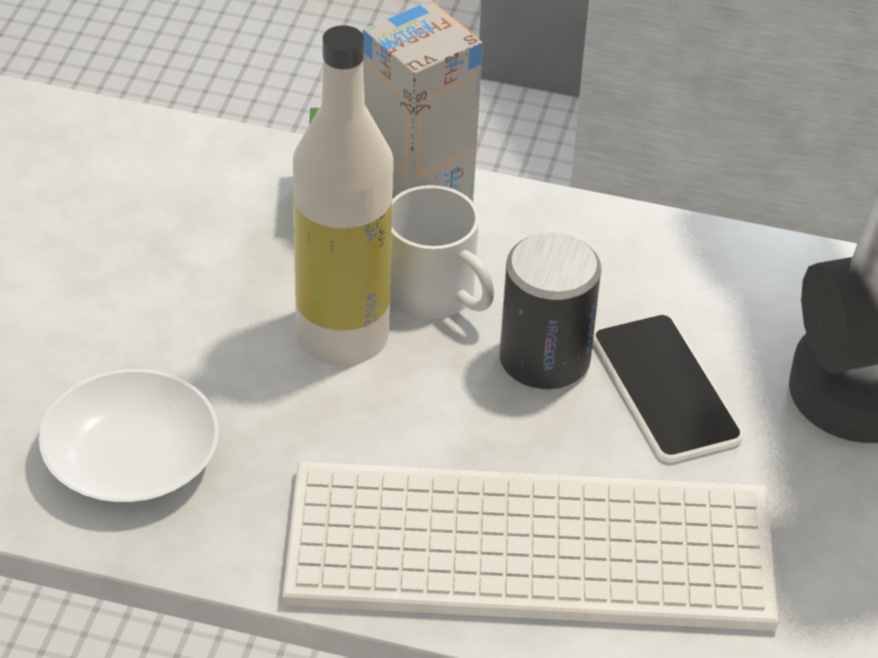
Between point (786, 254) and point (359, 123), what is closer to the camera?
point (359, 123)

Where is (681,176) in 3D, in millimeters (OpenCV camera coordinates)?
(342, -216, 3112)

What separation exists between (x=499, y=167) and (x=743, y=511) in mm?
1771

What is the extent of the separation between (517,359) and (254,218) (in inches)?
11.46

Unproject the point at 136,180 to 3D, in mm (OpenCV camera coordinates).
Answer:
(-263, -130, 1923)

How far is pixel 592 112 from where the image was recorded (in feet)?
10.09

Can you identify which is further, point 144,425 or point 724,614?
point 144,425

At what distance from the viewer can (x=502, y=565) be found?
5.291ft

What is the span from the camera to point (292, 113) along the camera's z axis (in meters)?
3.45

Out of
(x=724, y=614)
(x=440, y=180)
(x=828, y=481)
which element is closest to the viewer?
(x=724, y=614)

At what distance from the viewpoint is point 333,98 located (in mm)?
1608

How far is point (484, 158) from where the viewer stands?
3394 millimetres

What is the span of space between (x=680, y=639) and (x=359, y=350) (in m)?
0.36

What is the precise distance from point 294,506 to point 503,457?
0.17 m

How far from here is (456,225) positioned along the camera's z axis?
182.9 centimetres

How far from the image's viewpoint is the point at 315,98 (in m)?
3.48

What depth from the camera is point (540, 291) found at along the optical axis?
1.69 meters
